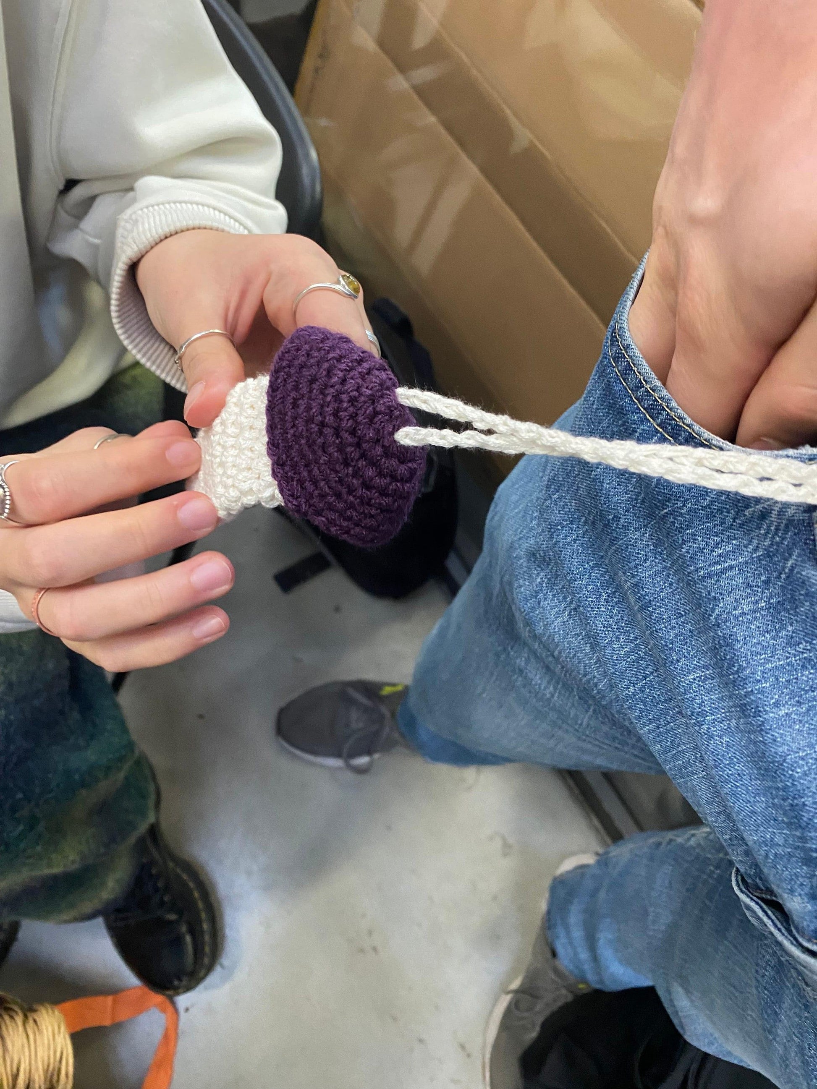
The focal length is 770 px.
Question: How long do you think the silver ring @ (338, 286) is? (in mm) Just the number.
Answer: 25

Question: What's your best estimate of how long the purple crochet mushroom cap @ (339, 439) is? (in mm) Just the number.
Answer: 64

Question: How far does the purple crochet mushroom cap @ (339, 439) lie from the point of view of this shot? (in mm) Just the number.
Answer: 210

Question: dist the silver ring @ (338, 286) to the purple crochet mushroom cap @ (339, 439)? (in mm) Just the number.
Answer: 89

